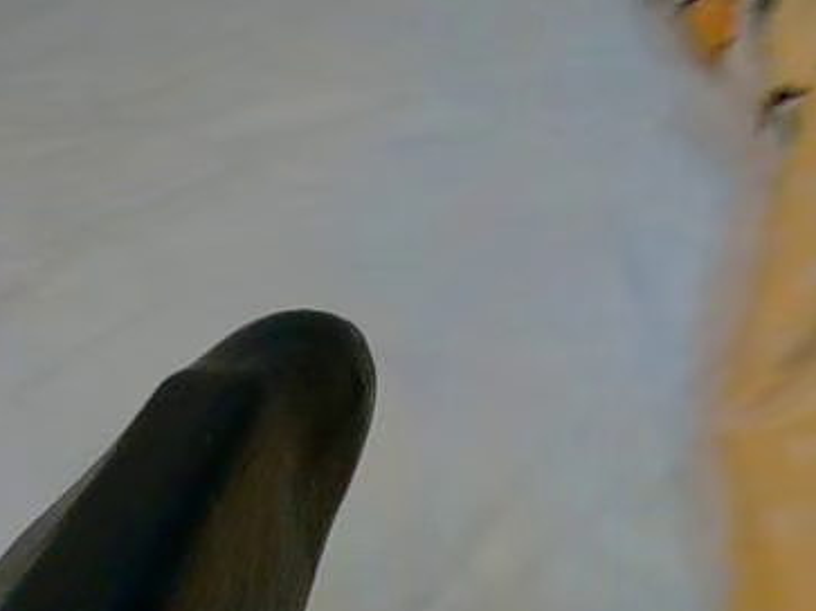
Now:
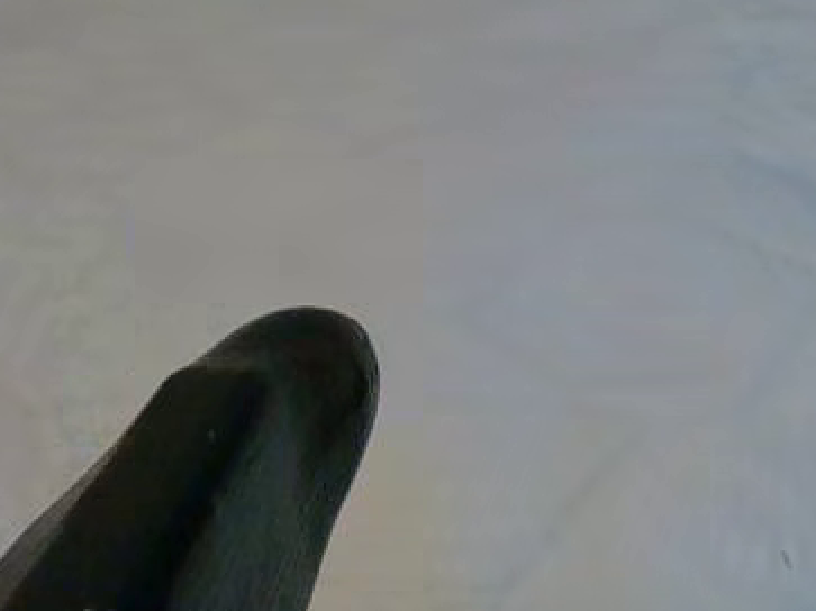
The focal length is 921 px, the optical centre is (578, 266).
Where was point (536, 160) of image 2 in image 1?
[171, 243]
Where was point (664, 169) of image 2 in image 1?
[270, 247]
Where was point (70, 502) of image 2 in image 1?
on the gripper
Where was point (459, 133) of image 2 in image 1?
[126, 220]
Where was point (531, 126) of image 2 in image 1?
[188, 212]
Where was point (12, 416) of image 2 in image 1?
out of view
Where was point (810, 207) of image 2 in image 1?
[369, 279]
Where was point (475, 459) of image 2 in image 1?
out of view
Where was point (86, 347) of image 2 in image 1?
out of view
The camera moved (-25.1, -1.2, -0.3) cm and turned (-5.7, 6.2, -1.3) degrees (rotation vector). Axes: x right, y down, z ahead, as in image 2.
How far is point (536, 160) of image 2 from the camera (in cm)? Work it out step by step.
Same point in image 1: (171, 243)
Lens distortion: small
Corrected for the turn = (171, 243) rotated by (5.7, -6.2, 1.3) degrees = (43, 136)
Parallax in x = 43 − 536 = -493 px
Pixels from centre = 43 − 578 = -535 px
Depth = (focal length × move right − pixels from centre × move ahead) / parallax = (921 × (-25.1) − (-535) × (-0.3)) / (-493) = (-23117.1 − 160.5) / (-493) = -23277.6 / (-493) = 47.2 cm
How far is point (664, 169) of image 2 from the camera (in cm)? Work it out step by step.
Same point in image 1: (270, 247)
Lens distortion: small
Corrected for the turn = (270, 247) rotated by (5.7, -6.2, 1.3) degrees = (153, 143)
Parallax in x = 153 − 664 = -511 px
Pixels from centre = 153 − 578 = -425 px
Depth = (focal length × move right − pixels from centre × move ahead) / parallax = (921 × (-25.1) − (-425) × (-0.3)) / (-511) = (-23117.1 − 127.5) / (-511) = -23244.6 / (-511) = 45.5 cm
